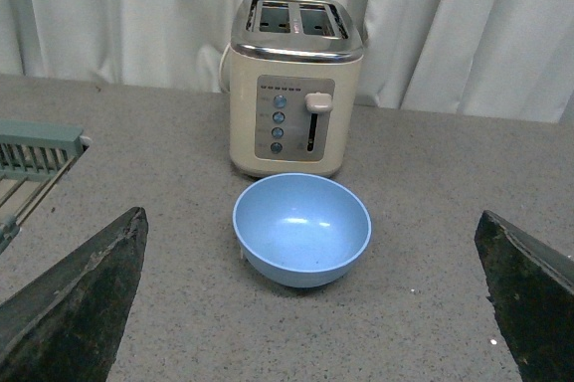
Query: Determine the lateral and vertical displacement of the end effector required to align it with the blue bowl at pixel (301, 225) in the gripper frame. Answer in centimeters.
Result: right by 2.5 and down by 23.1
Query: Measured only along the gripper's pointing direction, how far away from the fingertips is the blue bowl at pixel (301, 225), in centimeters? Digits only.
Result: 26.6
